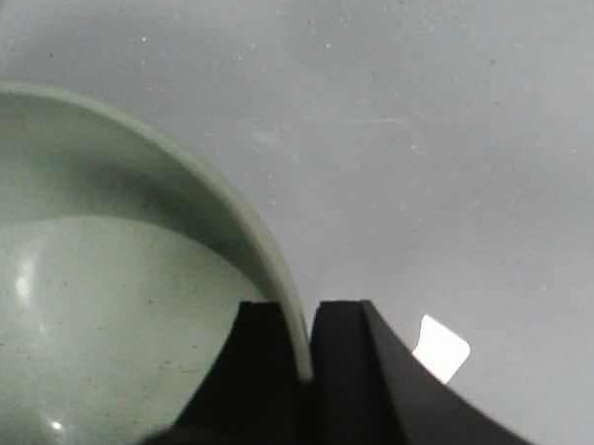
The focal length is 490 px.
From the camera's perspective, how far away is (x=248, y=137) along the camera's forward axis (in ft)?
0.52

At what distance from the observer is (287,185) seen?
0.525ft

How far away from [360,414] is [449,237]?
8.8cm

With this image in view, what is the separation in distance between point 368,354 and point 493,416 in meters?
0.09

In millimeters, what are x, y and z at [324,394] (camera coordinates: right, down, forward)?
(5, 30, 86)

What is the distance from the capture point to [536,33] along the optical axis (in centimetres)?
14.4

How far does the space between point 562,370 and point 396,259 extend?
0.06 metres

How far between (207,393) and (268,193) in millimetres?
87

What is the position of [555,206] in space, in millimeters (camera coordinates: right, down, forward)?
(79, -5, 151)

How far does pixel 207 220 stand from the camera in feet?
0.50

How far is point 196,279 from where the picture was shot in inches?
6.10

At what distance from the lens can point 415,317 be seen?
0.531 ft

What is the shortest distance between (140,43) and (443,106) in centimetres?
9.9

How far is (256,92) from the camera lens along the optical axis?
0.16m

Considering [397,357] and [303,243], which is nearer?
[397,357]

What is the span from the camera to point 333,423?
0.260ft

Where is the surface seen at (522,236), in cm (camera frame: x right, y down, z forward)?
(7.0, 0.4, 15.3)

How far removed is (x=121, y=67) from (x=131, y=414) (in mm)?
111

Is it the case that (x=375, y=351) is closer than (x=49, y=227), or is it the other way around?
(x=375, y=351)

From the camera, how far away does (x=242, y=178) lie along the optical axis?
161mm
